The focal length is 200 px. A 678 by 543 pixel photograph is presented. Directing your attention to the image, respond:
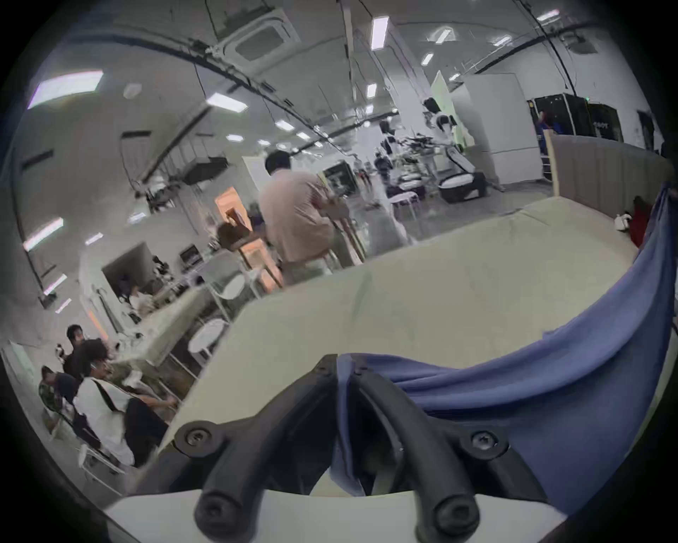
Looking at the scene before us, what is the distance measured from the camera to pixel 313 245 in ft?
4.251

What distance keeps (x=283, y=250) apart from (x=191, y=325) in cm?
111.0

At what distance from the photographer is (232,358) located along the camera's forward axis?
2.265 ft

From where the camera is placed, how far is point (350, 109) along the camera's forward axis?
5960 mm

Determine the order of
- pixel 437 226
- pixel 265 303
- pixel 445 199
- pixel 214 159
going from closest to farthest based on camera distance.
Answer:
pixel 265 303 → pixel 437 226 → pixel 445 199 → pixel 214 159

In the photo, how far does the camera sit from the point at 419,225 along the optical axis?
231.4 centimetres

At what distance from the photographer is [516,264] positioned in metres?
0.473

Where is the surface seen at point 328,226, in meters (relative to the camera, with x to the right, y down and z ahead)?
(-0.076, -0.308, 1.320)

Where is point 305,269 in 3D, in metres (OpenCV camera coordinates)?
(-0.237, -0.018, 1.388)

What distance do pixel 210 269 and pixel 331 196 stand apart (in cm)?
109.0

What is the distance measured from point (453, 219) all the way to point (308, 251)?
1741 millimetres

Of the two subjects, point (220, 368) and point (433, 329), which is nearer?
point (433, 329)

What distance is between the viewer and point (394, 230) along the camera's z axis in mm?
2526

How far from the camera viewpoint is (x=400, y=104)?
13.088ft

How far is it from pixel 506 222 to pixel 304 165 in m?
7.540

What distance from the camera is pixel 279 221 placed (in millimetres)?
1230

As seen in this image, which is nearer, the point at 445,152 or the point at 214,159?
the point at 445,152

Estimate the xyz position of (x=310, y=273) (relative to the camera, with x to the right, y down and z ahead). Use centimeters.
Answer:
(-20.3, 0.7, 139.4)

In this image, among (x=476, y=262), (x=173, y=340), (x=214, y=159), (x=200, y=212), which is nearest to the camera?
(x=476, y=262)

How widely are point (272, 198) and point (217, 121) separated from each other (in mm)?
7144

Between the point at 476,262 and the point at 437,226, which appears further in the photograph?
the point at 437,226

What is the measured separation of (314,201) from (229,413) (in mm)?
1242

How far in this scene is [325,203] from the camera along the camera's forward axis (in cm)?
138.3
